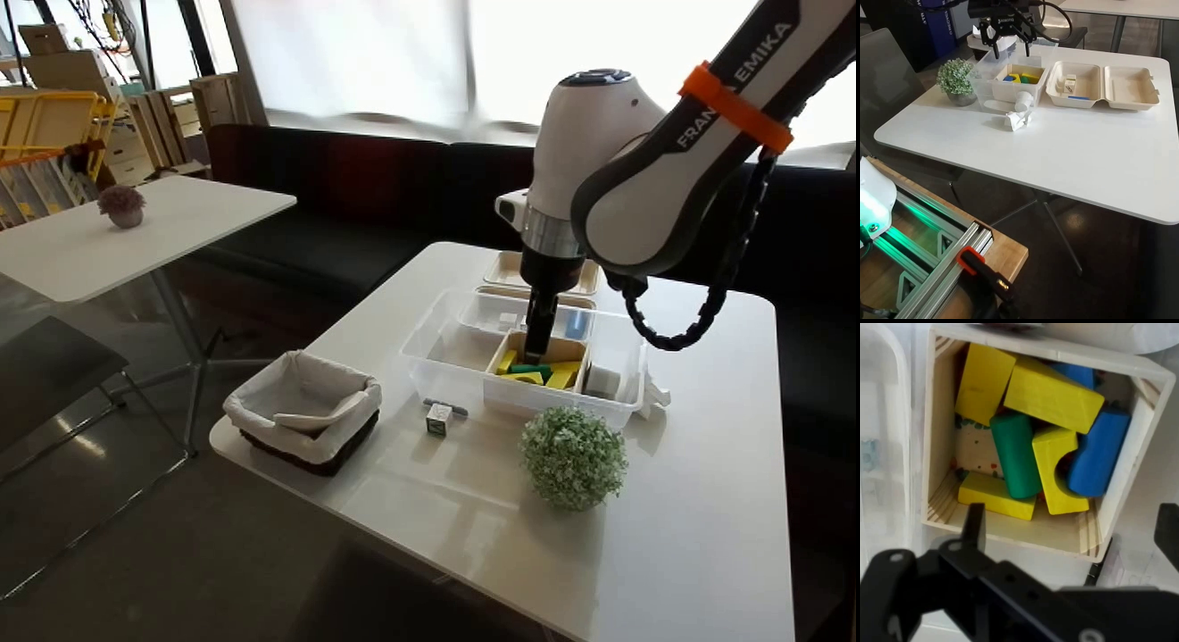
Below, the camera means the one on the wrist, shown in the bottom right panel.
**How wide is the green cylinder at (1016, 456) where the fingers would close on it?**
25 mm

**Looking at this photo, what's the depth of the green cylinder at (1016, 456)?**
230 mm

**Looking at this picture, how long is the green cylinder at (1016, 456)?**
64 mm

